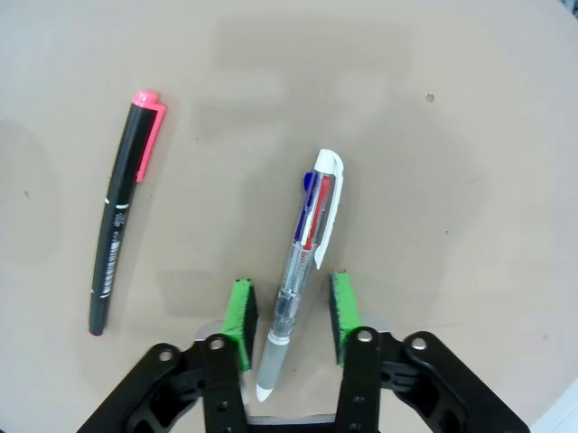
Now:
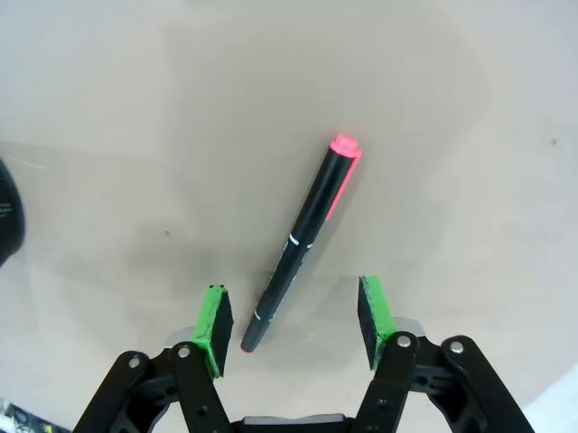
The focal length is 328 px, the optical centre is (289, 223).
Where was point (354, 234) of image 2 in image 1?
[173, 204]
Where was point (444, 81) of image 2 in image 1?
[254, 32]
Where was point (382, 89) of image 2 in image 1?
[187, 47]
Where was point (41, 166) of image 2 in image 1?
out of view
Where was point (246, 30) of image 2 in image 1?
[85, 12]
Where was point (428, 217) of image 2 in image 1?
[255, 188]
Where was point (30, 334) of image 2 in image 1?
out of view
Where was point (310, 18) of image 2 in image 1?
out of view
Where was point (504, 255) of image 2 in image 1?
[383, 253]
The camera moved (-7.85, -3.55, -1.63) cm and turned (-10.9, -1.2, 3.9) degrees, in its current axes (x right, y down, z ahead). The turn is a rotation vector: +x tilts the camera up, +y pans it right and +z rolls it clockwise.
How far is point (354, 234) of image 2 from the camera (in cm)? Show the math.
Match in image 1: (173, 204)
Lens distortion: too large to triangulate
Estimated depth ≈ 14.9 cm
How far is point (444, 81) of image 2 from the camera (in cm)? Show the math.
Match in image 1: (254, 32)
Lens distortion: too large to triangulate
Estimated depth ≈ 11.1 cm
